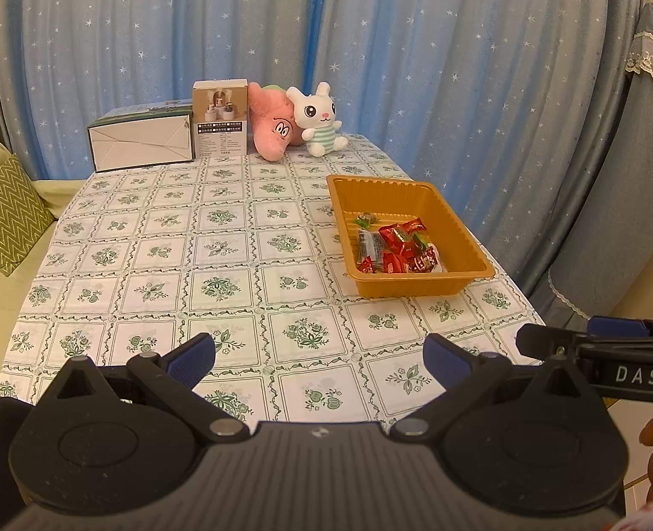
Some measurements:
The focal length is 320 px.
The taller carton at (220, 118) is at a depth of 68.0 cm.
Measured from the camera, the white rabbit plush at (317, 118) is 72.2 cm away.
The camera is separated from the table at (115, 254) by 44.0 cm.
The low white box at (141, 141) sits 63.2 cm from the camera.
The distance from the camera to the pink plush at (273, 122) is 73.2 cm.
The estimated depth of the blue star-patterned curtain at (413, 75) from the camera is 88.8 cm.
